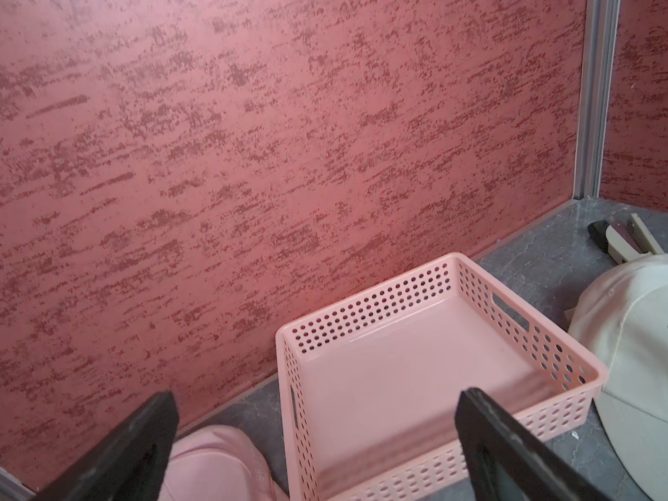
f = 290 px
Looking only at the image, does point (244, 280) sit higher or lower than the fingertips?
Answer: Higher.
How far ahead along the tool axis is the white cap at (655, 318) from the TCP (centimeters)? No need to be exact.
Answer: About 17cm.
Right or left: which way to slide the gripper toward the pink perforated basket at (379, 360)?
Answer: Right.
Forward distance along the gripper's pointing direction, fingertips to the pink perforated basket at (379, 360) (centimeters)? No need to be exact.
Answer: About 28cm.
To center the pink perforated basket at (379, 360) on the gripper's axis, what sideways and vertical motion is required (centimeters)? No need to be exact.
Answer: 10cm right and 29cm down.
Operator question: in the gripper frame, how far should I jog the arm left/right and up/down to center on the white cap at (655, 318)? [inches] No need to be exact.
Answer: 13in right and 4in down.
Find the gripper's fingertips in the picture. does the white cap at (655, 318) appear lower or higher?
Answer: Higher.
